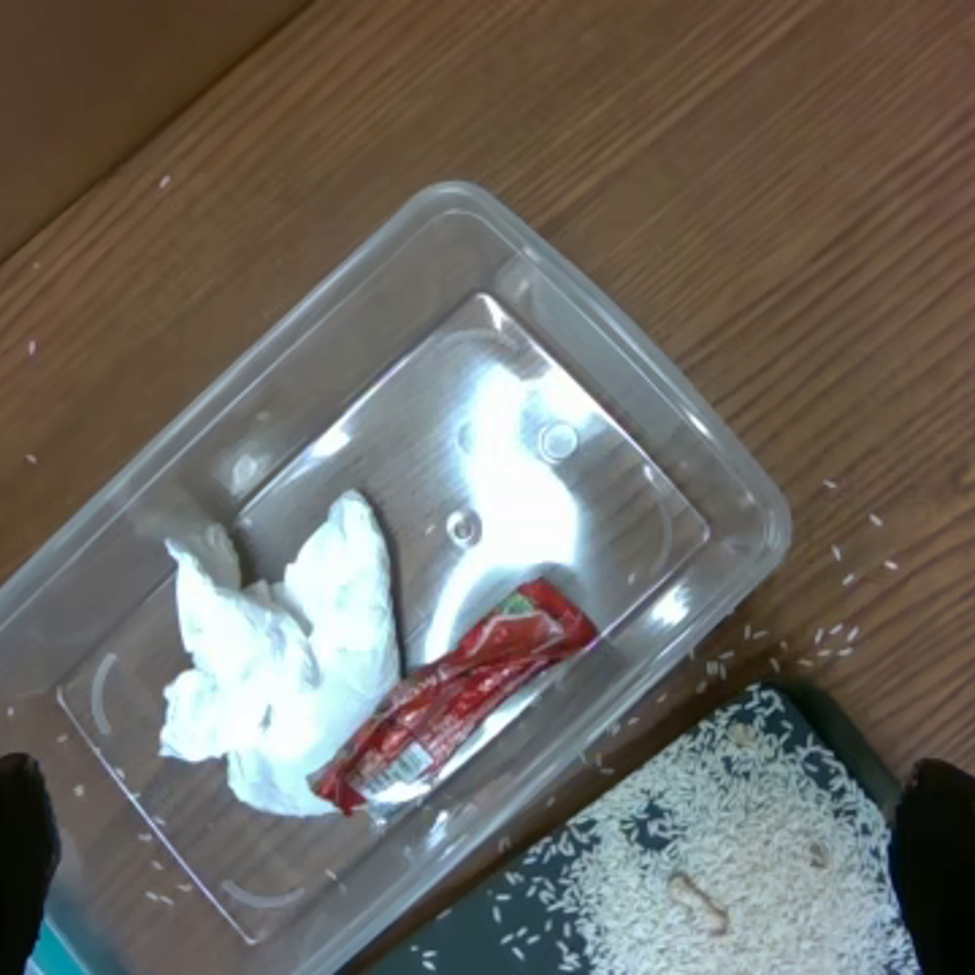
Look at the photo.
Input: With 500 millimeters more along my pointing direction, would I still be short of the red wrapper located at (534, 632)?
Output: nope
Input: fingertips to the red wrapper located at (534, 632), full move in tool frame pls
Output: It's 3 centimeters to the right, 15 centimeters down and 25 centimeters forward in the gripper's frame.
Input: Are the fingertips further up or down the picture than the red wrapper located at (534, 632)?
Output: The fingertips are further down in the picture.
